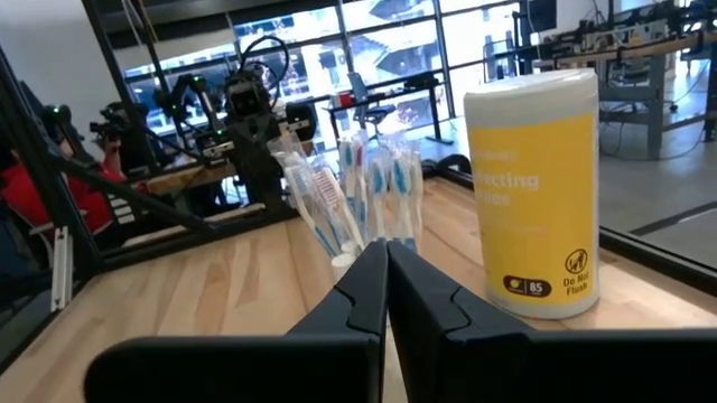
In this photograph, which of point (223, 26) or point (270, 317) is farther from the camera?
point (223, 26)

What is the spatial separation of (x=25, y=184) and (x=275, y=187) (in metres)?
1.887

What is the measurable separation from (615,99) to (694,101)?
0.676m

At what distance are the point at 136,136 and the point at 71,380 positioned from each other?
1693 millimetres

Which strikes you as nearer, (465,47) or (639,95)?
(639,95)

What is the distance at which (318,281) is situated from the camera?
0.493 metres

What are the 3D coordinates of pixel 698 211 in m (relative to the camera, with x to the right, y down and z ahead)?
(1.894, 0.071, 2.001)

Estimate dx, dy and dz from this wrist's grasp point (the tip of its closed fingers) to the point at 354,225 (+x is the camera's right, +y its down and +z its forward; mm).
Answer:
(-12, 2, 163)

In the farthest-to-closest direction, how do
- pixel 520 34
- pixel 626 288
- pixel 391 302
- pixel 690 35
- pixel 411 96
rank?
pixel 411 96
pixel 520 34
pixel 690 35
pixel 626 288
pixel 391 302

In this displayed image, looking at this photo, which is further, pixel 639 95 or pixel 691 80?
pixel 691 80

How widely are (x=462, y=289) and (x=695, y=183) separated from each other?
3075 mm

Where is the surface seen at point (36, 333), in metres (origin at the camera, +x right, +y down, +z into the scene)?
(-0.462, 0.195, 0.521)

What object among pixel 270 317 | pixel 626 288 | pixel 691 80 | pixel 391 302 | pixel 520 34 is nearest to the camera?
pixel 391 302

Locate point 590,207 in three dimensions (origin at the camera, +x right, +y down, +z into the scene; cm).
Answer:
(19.4, 0.8, 30.0)

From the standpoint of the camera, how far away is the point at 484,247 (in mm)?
355

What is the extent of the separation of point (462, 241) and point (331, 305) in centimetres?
46.9

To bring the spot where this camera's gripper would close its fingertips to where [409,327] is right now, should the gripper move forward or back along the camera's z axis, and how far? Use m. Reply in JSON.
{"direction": "back", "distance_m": 0.028}

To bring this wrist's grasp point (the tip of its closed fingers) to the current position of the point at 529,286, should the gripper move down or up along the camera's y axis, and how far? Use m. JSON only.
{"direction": "down", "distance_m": 0.060}

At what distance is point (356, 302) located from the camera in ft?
0.224

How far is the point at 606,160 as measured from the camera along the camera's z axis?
294.7cm

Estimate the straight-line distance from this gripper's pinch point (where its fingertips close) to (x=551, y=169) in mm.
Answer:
227

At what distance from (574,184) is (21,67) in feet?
14.031

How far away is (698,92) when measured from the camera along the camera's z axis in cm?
308.7

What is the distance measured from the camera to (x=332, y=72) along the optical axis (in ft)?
14.975

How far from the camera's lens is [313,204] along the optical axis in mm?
277

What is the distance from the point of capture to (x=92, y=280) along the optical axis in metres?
0.664

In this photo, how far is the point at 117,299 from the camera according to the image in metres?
0.568
